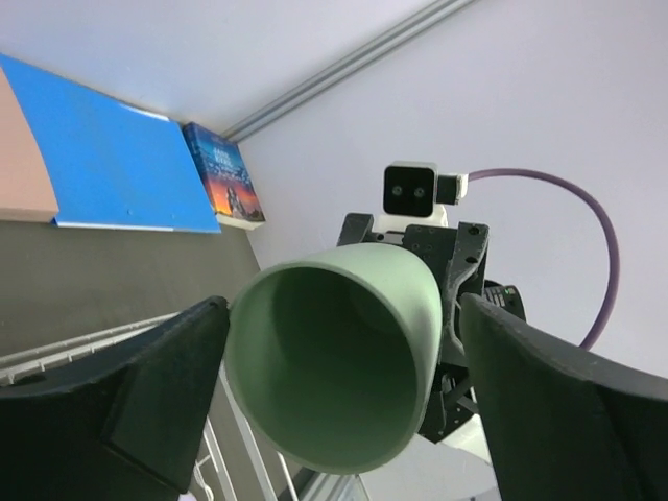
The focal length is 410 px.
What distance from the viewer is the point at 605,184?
713 millimetres

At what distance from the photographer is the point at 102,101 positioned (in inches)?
24.81

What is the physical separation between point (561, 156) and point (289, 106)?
0.554 m

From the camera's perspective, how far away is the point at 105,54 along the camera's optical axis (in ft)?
1.909

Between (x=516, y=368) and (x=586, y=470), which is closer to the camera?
(x=586, y=470)

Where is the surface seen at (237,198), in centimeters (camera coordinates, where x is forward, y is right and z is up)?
(85.2, -21.3, 10.9)

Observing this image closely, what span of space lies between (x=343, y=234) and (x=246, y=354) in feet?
0.513

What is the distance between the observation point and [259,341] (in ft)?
0.564

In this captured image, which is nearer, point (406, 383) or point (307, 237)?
point (406, 383)

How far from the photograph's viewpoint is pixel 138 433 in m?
0.087

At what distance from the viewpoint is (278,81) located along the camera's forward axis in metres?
0.833

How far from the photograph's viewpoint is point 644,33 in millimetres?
697

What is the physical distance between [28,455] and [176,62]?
0.721 metres

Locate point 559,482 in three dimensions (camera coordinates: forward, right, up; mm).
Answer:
(79, 43, -46)

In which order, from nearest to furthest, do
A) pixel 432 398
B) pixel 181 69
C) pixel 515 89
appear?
pixel 432 398 → pixel 181 69 → pixel 515 89

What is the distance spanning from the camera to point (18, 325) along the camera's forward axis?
1.320ft

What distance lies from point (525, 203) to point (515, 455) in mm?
737
